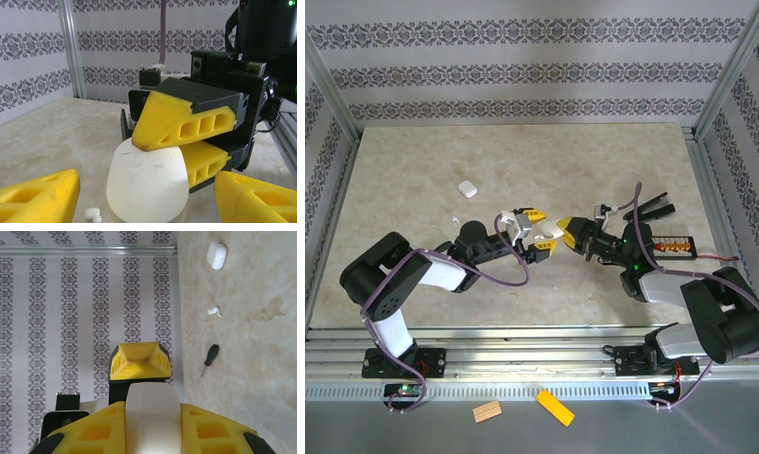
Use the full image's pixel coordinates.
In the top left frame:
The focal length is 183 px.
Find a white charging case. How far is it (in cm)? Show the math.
Pixel: (148, 185)
Endpoints: (108, 180), (187, 180)
Size in pixels = 187 - 108 = 79 px
Real size: about 3.9 cm
Depth = focal length * real size / size in pixels = 183 * 3.9 / 79 = 9.0 cm
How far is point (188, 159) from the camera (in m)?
0.122
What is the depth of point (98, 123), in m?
0.515
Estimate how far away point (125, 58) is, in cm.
67.2
